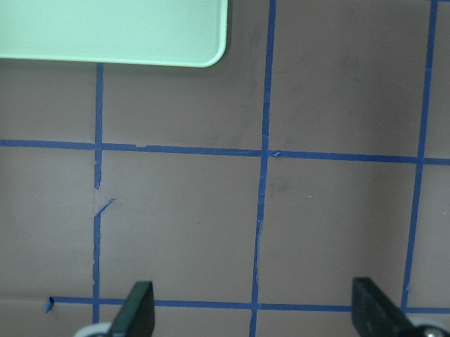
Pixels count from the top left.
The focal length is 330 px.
left/right distance from the fingertips to the mint-green rectangular tray seen at column 105, row 28 -> Left: 18.4 centimetres
find the forward offset of the mint-green rectangular tray seen at column 105, row 28 from the fingertips along the tool axis -> About 31.6 centimetres
Which way, up or down in the wrist camera picture, should the jaws move so they point straight at the mint-green rectangular tray seen at column 105, row 28? -> Up
